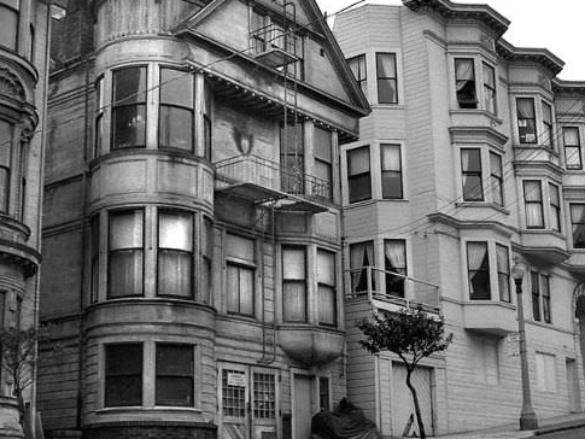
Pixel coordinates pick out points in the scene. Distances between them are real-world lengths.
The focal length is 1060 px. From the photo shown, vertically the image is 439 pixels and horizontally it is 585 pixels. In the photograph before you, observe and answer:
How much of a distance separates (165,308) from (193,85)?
6.64 m

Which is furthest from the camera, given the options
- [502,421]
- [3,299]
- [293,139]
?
[502,421]

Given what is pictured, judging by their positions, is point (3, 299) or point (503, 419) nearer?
point (3, 299)

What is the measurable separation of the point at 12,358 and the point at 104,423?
8.07m

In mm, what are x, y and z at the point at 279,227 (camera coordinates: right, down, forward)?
(-420, 247, 33483)

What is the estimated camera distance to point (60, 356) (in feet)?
98.7

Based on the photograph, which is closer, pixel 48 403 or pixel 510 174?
pixel 48 403

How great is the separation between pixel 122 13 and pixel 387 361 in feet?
46.2

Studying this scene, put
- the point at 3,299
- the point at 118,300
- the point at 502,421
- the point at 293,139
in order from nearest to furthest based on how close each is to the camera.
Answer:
the point at 3,299
the point at 118,300
the point at 293,139
the point at 502,421

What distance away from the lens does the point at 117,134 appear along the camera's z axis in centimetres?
2996

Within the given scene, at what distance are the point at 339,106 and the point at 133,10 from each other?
28.1 ft

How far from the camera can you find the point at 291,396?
3230 cm

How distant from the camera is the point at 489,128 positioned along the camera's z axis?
42236 millimetres

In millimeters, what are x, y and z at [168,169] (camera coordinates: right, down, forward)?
(-3440, -1386, 29327)

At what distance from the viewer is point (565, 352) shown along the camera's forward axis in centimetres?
4716

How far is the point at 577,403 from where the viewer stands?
47.6 meters

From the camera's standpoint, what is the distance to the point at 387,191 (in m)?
41.0

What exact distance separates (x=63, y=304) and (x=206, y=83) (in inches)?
302

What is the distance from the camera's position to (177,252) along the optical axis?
95.6ft

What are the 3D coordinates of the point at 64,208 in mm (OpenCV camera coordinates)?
(-6851, -346, 31698)

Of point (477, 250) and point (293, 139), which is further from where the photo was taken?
point (477, 250)

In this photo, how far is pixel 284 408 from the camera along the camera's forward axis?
105ft

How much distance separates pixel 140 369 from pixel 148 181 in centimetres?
515
